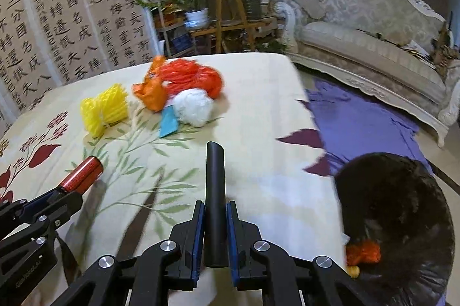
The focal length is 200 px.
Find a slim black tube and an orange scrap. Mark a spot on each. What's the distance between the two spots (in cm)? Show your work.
Slim black tube: pixel (214, 195), depth ~ 12.6 cm
Orange scrap: pixel (364, 253), depth ~ 27.3 cm
Offset in the image plane ~ 32.2 cm
Depth offset = 27.3 - 12.6 = 14.7 cm
Straight-line distance = sqrt(offset in the image plane**2 + depth offset**2) = sqrt(32.2**2 + 14.7**2) = 35.4 cm
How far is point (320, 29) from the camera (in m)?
1.147
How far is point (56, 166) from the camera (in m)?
0.218
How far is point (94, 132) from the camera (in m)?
0.233
